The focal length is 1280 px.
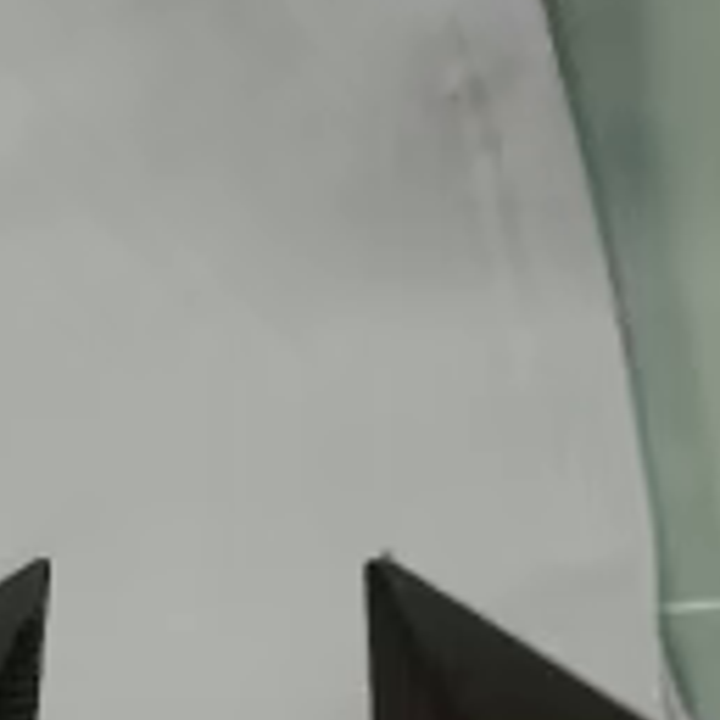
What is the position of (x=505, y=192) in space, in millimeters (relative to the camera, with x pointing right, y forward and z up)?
(26, 236, 30)

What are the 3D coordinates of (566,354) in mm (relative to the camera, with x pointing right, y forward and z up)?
(37, 240, 1)

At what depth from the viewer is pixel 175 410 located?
0.29m

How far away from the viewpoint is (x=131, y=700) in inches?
13.02

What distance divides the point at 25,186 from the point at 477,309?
0.12 meters

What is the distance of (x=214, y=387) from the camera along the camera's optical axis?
28.6 cm

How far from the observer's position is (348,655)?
0.29m

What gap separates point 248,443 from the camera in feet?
0.94

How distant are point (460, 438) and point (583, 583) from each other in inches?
1.41

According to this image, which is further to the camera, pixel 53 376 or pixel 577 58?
pixel 53 376

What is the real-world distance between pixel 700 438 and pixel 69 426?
0.15 meters

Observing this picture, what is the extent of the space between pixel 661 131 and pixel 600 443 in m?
0.06

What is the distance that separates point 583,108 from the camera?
0.22m

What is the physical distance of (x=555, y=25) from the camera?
0.22 meters

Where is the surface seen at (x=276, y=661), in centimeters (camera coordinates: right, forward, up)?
(-2.0, 30.0, -7.1)

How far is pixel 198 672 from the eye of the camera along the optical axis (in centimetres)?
31.5

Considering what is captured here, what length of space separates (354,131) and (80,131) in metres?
0.07

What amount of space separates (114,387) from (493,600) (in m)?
0.10

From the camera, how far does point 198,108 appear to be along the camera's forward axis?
266 millimetres
